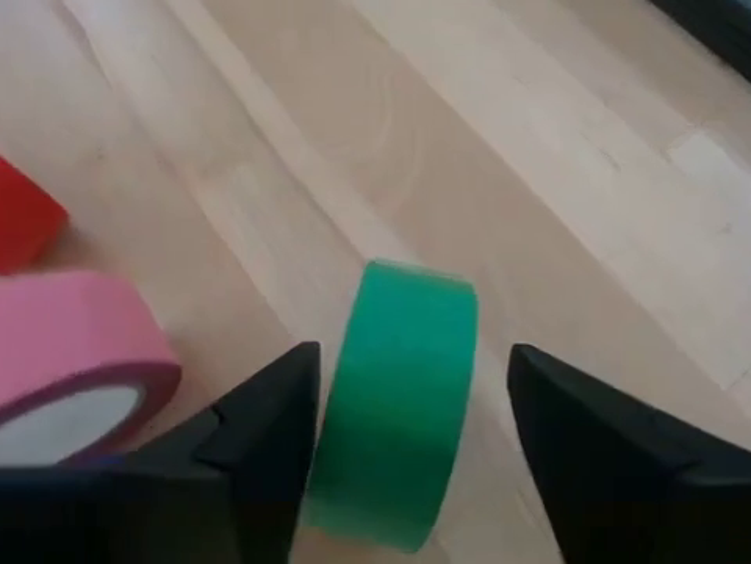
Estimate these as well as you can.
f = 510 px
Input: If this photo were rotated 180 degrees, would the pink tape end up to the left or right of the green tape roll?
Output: right
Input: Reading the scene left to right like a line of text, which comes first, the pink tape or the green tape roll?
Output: the pink tape
